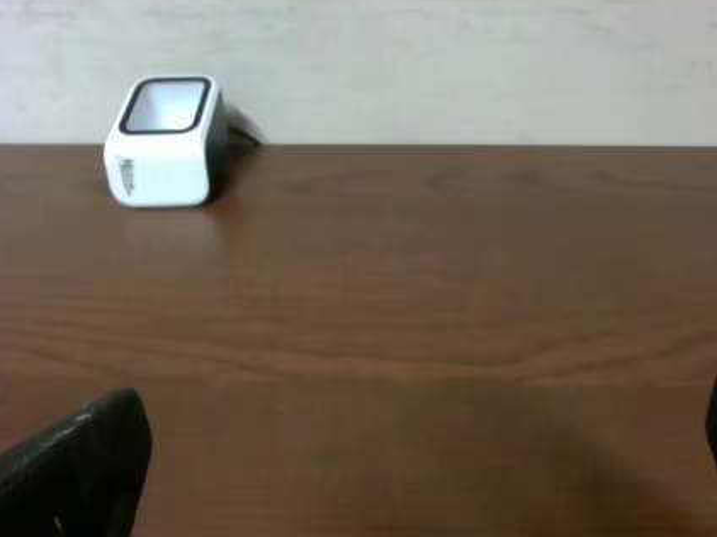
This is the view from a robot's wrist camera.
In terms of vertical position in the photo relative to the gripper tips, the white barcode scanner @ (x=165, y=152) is further up.
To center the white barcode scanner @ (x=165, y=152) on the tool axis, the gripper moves 21.5 cm to the left and 6.4 cm down.
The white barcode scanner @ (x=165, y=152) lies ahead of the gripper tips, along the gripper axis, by 37.9 cm.
